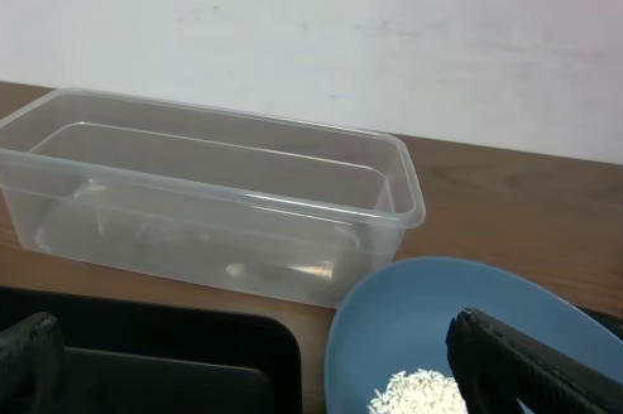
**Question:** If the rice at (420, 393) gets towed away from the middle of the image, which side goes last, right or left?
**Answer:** Left.

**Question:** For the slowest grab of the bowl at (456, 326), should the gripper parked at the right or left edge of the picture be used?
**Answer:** Left.

